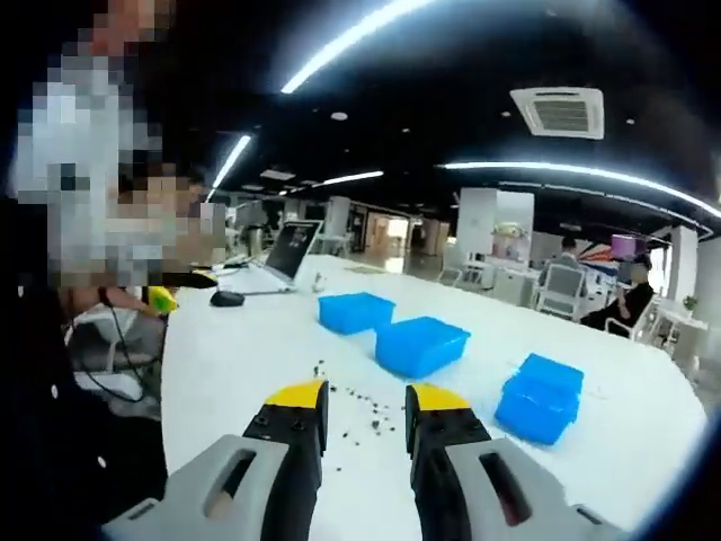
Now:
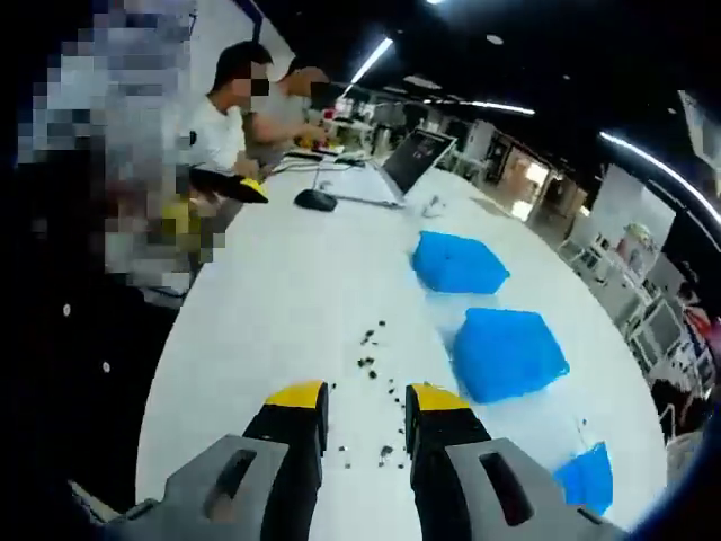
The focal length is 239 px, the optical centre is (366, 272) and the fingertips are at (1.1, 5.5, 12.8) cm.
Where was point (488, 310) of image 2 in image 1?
[389, 326]
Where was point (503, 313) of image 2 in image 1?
[401, 325]
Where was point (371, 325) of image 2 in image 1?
[314, 365]
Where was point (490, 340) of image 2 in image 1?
[402, 343]
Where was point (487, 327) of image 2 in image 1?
[394, 336]
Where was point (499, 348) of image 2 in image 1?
[409, 341]
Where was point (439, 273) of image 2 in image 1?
[343, 321]
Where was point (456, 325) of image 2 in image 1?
[372, 344]
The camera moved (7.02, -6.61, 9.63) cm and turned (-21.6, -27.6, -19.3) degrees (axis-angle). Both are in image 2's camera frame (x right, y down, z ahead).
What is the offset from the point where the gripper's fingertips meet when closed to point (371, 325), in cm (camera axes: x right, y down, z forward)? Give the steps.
Same point in image 1: (314, 365)
Lens distortion: too large to triangulate
Depth ~ 29.9 cm
Right of the camera = (x - centre x) * depth / focal length = (371 - 366) * 29.9 / 239 = 0.6 cm
Down from the camera = (y - centre y) * depth / focal length = (325 - 272) * 29.9 / 239 = 6.6 cm
Offset = (right, down, depth) - fingertips = (0.6, 6.6, 29.9) - (1.1, 5.5, 12.8) = (-0.5, 1.1, 17.1) cm
Between the fingers? no
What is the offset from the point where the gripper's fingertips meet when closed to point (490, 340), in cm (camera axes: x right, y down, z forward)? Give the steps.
Same point in image 1: (402, 343)
Lens distortion: too large to triangulate
Depth ~ 25.9 cm
Right of the camera ~ 15.4 cm
Down from the camera ~ 8.5 cm
Offset = (right, down, depth) - fingertips = (15.4, 8.5, 25.9) - (1.1, 5.5, 12.8) = (14.3, 3.0, 13.1) cm
Between the fingers? no
